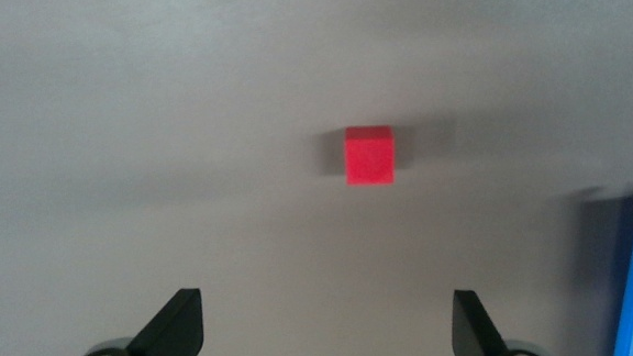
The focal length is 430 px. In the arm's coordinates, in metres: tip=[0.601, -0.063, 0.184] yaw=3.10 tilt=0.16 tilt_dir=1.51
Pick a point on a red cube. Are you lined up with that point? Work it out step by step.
Red cube: pixel (367, 143)
Going straight down, the gripper lands at: (342, 176)
Gap right in the image ≈ 0.020 m
Gap up in the image ≈ 0.034 m
Image right, in the arm's axes = (cos(yaw), sin(yaw)) = (cos(3.10), sin(3.10)) = (-0.999, 0.042)
Image up, in the arm's axes = (-sin(yaw), cos(yaw)) = (-0.042, -0.999)
Move = gap right × image right + gap up × image up = 0.020 × (-0.999, 0.042) + 0.034 × (-0.042, -0.999) = (-0.021, -0.033) m
New position = tip + move = (0.601, -0.063) + (-0.021, -0.033) = (0.580, -0.096) m
Length of the move = √((-0.021)² + (-0.033)²) = 0.039 m
Lined up (within 0.02 m)? 0.039 ≥ 0.02, so no
